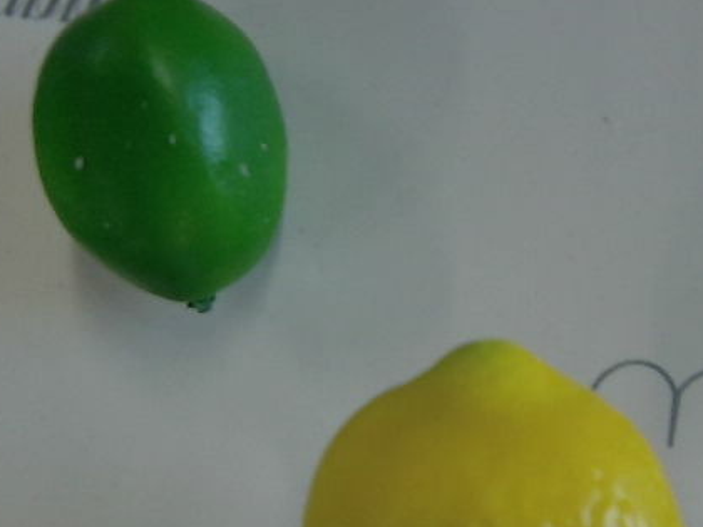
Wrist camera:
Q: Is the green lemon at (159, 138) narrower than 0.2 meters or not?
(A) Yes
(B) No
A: A
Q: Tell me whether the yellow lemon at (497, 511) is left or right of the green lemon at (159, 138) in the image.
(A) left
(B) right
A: B
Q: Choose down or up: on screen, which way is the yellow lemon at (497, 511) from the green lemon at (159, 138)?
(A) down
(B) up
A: A
